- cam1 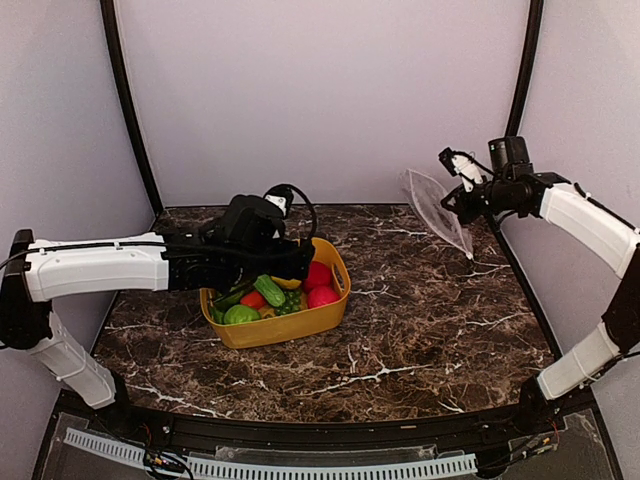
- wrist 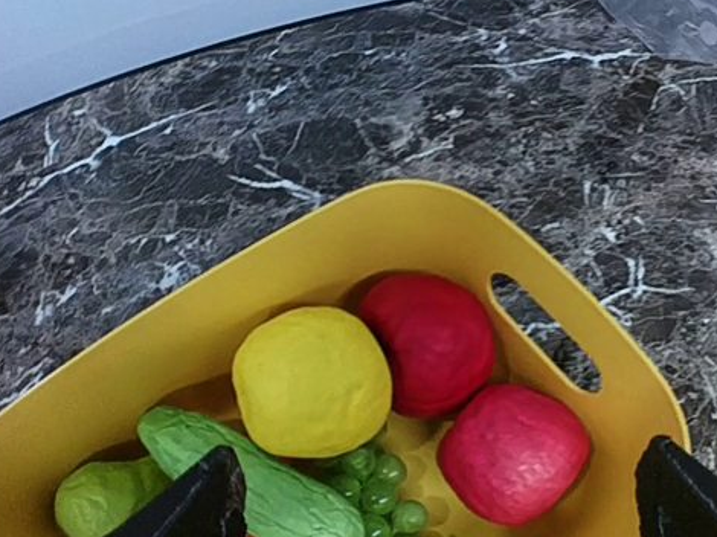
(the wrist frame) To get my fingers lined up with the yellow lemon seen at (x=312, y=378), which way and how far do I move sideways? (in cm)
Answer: left: 5.4 cm
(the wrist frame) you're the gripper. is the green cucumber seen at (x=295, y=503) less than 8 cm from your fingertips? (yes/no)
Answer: no
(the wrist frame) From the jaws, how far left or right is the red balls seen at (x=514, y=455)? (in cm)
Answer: right: 3.6 cm
